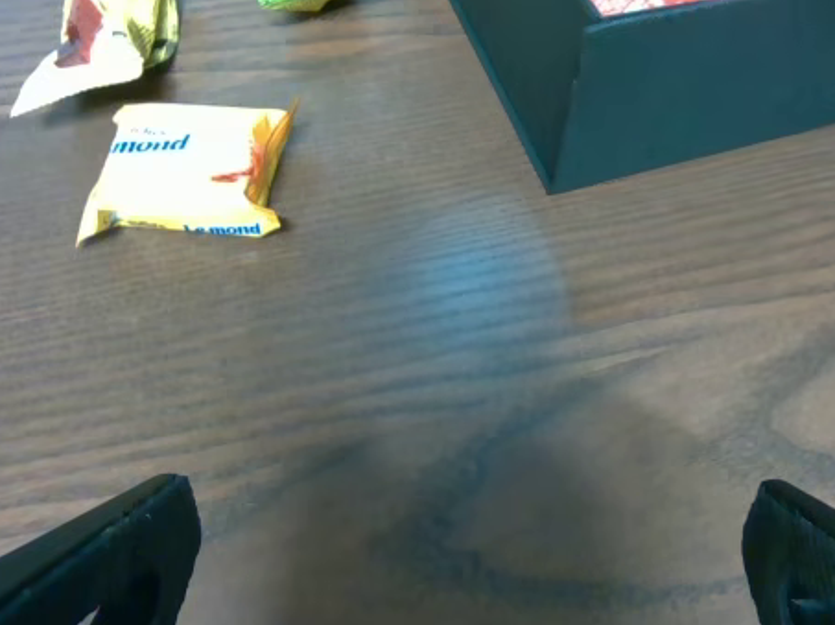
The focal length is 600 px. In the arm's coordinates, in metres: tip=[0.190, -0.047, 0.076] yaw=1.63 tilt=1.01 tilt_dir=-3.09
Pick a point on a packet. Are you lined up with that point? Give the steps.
Packet: pixel (187, 177)
Spot straight below the gripper: (458, 578)
Offset right in the image ≈ -0.100 m
Offset up in the image ≈ 0.127 m
Image right, in the arm's axes = (cos(yaw), sin(yaw)) = (cos(1.63), sin(1.63)) = (-0.059, 0.998)
Image up, in the arm's axes = (-sin(yaw), cos(yaw)) = (-0.998, -0.059)
Move = offset right × image right + offset up × image up = -0.100 × (-0.059, 0.998) + 0.127 × (-0.998, -0.059) = (-0.121, -0.107) m
Target = tip + move = (0.190, -0.047) + (-0.121, -0.107) = (0.069, -0.154) m
Length of the move = √((-0.121)² + (-0.107)²) = 0.162 m
Lined up (within 0.02 m)? 0.162 ≥ 0.02, so no
